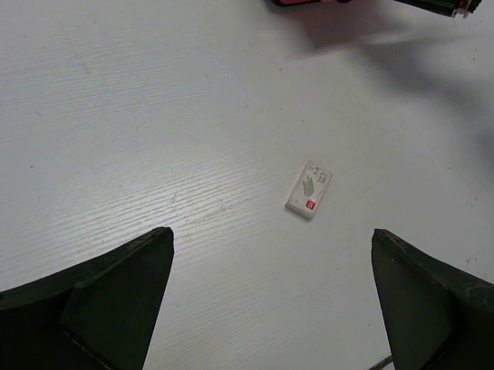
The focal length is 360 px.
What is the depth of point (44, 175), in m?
0.313
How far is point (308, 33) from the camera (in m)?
0.455
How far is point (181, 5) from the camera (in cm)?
40.9
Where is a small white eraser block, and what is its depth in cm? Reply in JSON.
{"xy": [313, 183], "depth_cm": 37.7}
